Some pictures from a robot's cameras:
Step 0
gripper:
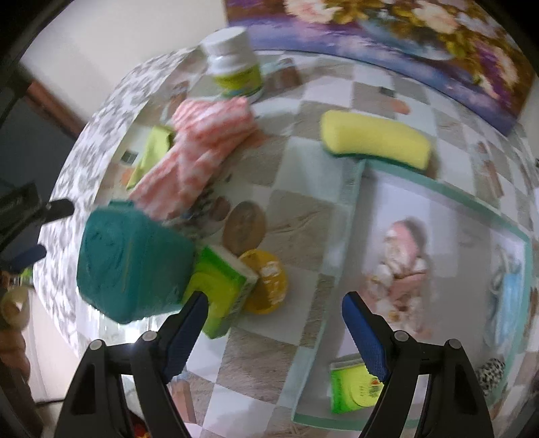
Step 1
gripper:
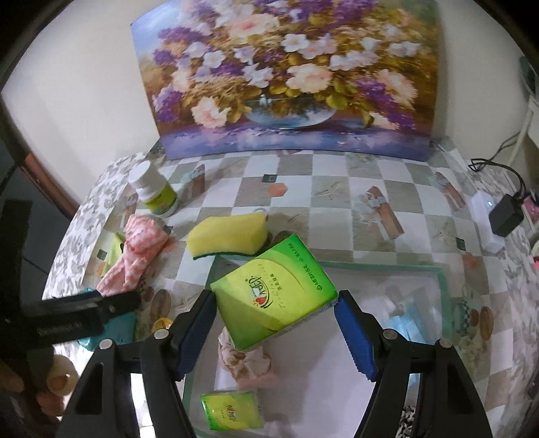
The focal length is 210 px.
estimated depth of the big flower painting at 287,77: 0.278 m.
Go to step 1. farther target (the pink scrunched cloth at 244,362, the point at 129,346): The pink scrunched cloth at 244,362.
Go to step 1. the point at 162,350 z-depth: 0.064 m.
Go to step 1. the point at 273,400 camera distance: 0.178 m.
